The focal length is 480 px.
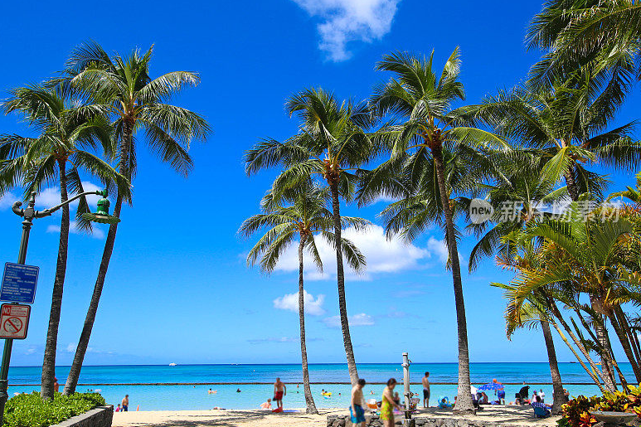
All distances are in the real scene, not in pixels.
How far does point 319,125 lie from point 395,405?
1057 cm

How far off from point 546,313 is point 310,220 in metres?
11.5

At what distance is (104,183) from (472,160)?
12.4 meters

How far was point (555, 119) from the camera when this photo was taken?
14.2m

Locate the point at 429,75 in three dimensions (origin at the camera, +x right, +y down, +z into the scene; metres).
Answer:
(3.68, -4.66, 16.01)

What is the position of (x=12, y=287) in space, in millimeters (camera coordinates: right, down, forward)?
(-4691, 1125, 7296)

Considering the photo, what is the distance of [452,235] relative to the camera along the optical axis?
15867 millimetres

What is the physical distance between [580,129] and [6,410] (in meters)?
16.0

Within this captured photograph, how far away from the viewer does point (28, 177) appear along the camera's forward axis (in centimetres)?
1435

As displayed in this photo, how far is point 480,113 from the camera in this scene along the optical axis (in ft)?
50.0

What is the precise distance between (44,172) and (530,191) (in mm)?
16237

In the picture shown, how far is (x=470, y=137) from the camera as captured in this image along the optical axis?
1458 cm

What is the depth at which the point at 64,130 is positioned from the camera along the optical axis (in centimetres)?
1309

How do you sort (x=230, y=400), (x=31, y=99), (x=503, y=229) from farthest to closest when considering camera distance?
(x=230, y=400) > (x=503, y=229) > (x=31, y=99)

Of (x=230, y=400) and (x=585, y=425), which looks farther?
(x=230, y=400)

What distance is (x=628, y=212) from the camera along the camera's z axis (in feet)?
31.8

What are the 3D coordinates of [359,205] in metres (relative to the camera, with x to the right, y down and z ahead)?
(1.53, -0.33, 18.67)

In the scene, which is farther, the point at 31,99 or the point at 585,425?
the point at 31,99

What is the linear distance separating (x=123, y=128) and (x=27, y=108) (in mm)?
2595

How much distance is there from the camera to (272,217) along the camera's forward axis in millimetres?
21539

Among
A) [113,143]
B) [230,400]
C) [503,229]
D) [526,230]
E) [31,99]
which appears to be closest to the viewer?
[526,230]

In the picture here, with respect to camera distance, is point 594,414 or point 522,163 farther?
point 522,163

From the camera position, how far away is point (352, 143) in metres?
17.5
